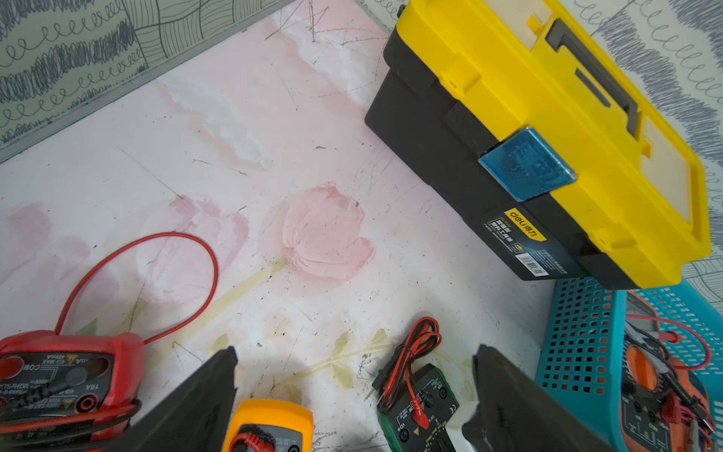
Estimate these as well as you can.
How distant is the basket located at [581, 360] from the gripper fingertips, in millimetres?
Answer: Distance is 339 mm.
Estimate the straight-line distance from the gripper tips to the yellow-lidded black toolbox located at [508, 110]. Answer in millimetres.
Answer: Around 233 mm, I'd say.
What's the fingertip-to-target distance if the target is the orange-yellow multimeter, in millimetres?
Answer: The fingertips are 149 mm from the orange-yellow multimeter.
